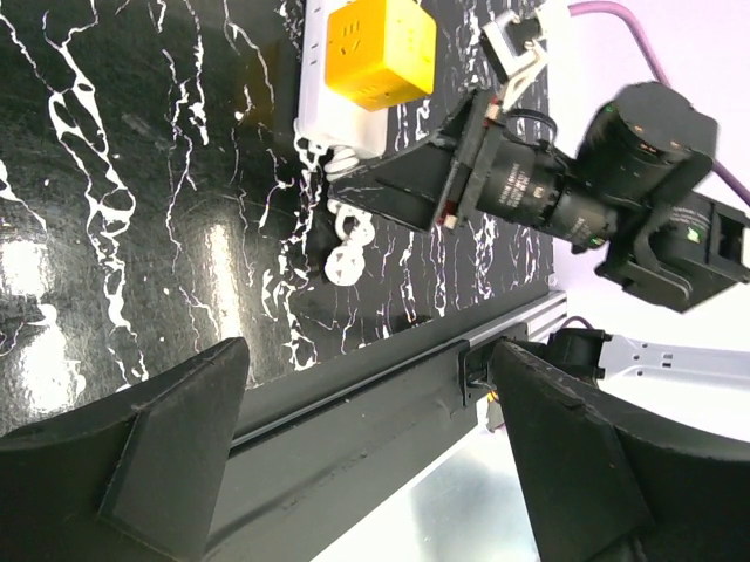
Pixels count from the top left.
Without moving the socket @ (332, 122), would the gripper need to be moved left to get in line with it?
Yes
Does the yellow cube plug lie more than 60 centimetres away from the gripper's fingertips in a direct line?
No
